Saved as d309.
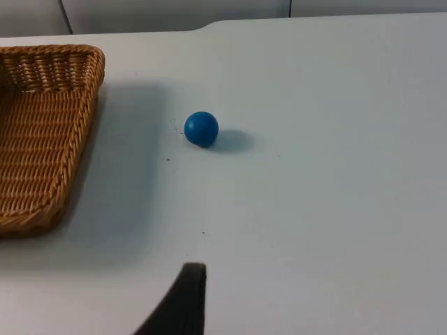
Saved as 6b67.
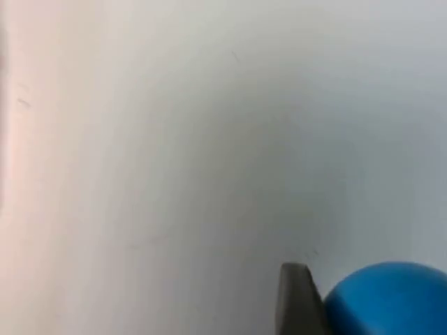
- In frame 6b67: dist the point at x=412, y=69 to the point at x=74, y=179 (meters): 0.20
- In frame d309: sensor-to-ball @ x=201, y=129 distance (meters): 0.50
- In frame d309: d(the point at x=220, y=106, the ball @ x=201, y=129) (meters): 0.09
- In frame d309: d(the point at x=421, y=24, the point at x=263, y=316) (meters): 0.54
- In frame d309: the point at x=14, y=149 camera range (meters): 0.53
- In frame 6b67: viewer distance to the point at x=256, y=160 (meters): 0.24
